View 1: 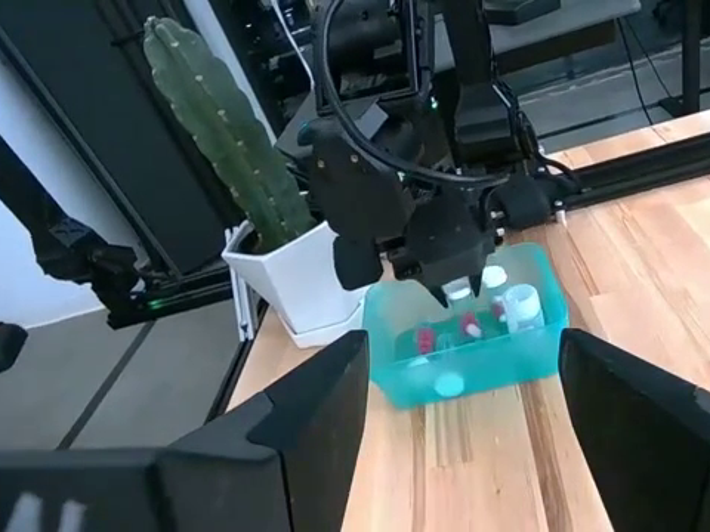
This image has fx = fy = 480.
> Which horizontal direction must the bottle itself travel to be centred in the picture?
left
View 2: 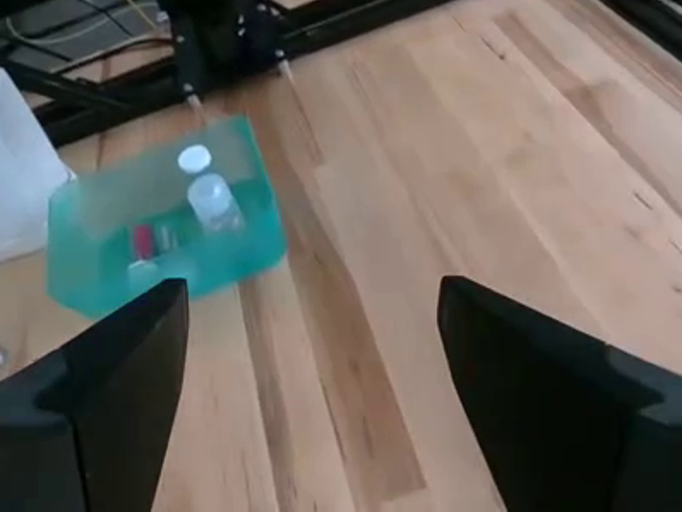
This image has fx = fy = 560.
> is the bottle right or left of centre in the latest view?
left
